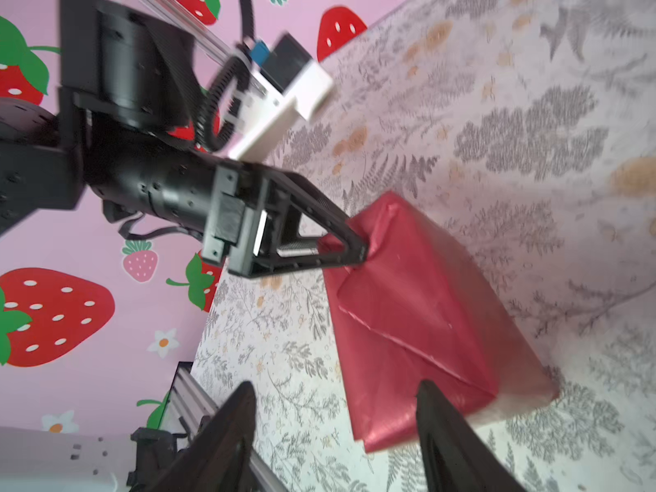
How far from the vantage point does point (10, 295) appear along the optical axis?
511 mm

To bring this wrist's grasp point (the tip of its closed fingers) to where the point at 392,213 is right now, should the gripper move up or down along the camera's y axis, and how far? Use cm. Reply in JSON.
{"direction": "up", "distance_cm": 6.8}

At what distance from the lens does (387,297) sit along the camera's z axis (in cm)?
16.5

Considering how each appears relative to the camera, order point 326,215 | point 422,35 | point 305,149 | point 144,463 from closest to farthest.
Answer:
1. point 326,215
2. point 144,463
3. point 422,35
4. point 305,149

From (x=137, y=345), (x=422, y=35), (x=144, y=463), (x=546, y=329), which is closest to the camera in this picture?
(x=546, y=329)

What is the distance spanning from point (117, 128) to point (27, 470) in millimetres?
318

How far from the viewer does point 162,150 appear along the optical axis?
19.8cm

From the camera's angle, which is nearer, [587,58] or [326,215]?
[326,215]

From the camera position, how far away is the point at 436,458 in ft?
0.264

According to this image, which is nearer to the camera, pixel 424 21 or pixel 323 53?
pixel 424 21

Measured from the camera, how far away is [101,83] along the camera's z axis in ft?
0.574

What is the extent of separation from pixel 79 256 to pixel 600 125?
2.654 ft

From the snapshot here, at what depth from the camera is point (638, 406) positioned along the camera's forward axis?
16.7cm

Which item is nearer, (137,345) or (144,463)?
(144,463)

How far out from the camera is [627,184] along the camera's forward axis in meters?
0.197

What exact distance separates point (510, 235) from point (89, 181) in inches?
13.40

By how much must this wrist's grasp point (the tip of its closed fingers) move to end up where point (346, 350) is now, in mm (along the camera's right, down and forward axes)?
(10, 12, 76)

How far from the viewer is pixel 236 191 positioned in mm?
169

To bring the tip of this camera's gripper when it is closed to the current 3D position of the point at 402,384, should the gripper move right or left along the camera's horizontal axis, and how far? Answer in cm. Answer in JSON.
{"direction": "right", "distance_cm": 3.6}

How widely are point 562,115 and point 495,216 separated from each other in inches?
3.99

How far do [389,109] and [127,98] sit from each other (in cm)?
34.1

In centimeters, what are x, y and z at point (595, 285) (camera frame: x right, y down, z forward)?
(19.6, 2.7, 19.5)

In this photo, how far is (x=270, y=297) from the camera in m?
0.496

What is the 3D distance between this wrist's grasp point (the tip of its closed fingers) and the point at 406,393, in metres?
0.059

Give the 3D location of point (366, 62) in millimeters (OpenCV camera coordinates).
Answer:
(72, -315, 497)

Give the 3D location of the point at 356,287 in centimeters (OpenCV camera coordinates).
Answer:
(1.9, 2.5, 18.1)

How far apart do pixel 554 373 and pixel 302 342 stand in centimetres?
29.1
